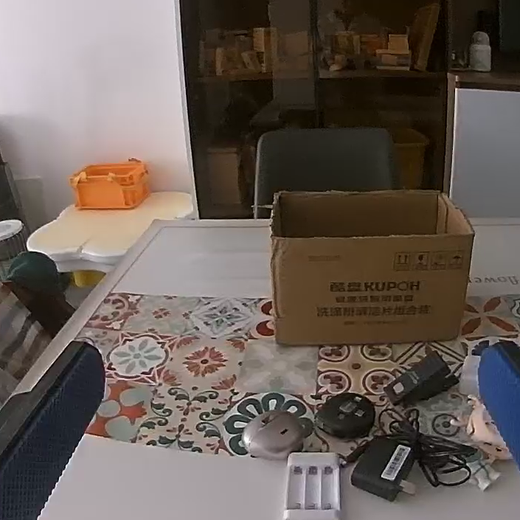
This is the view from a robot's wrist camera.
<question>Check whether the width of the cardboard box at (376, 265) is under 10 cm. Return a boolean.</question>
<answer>false</answer>
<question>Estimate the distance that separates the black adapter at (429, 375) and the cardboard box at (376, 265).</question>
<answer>Best guess: 13.5 cm.</answer>
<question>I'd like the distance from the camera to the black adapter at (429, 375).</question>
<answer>About 42.3 cm.</answer>
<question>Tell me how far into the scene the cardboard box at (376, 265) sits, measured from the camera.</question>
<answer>Maybe 49.3 cm.</answer>
